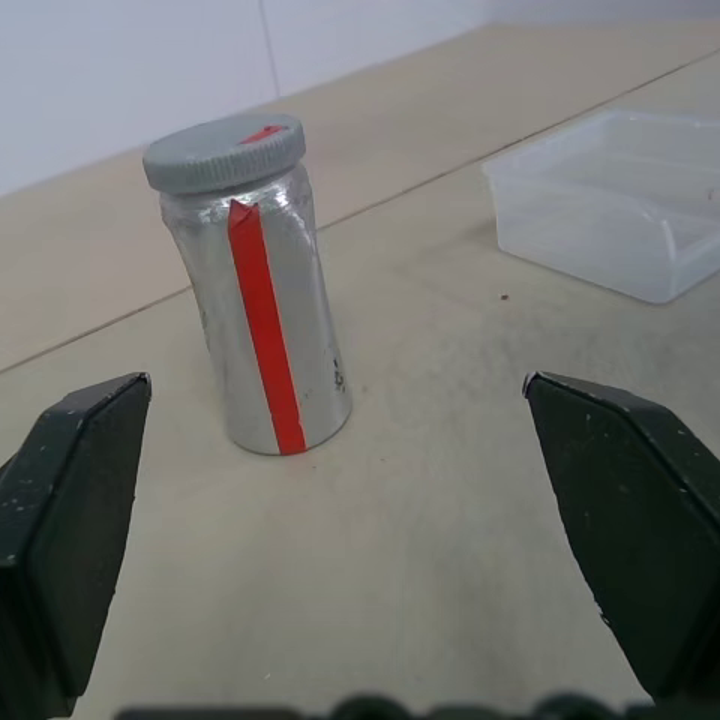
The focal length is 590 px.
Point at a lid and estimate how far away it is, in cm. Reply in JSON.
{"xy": [224, 150], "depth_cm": 15.5}
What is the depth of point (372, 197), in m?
0.377
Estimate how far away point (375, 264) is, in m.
0.303
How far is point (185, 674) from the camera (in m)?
0.139
